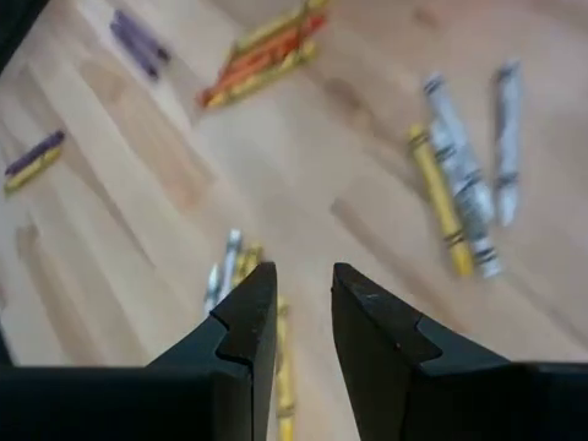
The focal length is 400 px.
Find the depth of the point at (262, 420). Report lengths in millimeters.
~78mm

Find the distance between the point at (528, 301) and the camera. Report lengths in millimeters.
~209mm

How much distance separates the camera from the point at (580, 413)? Report lengths in millimeters.
~37mm

Which is at a greater distance from the camera, the point at (301, 140) or the point at (107, 22)?
the point at (107, 22)

What's the depth of the point at (288, 410) in this frame? Report lengths in millimeters.
~248mm

Is the camera more than 200mm away from the point at (17, 132)? (yes/no)
yes

Distance of the point at (17, 132) relative to the point at (107, 22)? Report lengths in millimeters.
~160mm

Taking depth into account, what's the distance between the point at (528, 301) and the point at (288, 410)? Report lengths in millimeters.
~150mm

